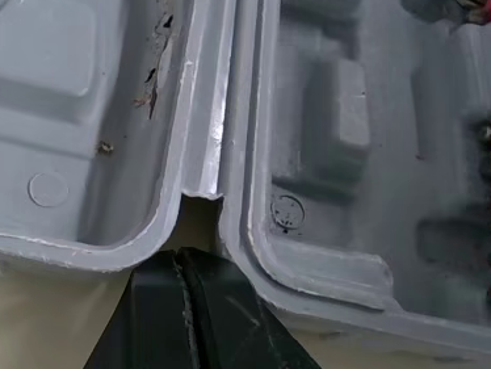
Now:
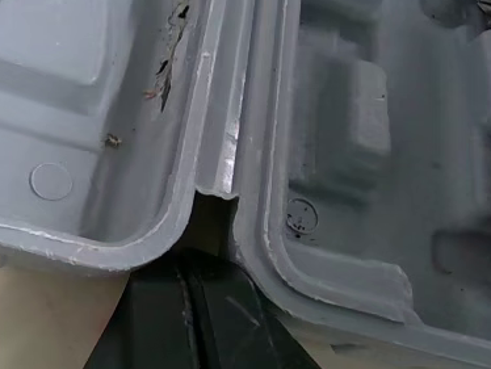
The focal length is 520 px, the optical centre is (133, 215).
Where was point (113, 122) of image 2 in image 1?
moved
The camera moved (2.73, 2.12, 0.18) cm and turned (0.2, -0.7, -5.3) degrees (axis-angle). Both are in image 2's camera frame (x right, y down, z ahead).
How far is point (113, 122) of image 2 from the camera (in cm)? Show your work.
Same point in image 1: it moved, so can't triangulate
Depth by eye ≈ 10.9 cm
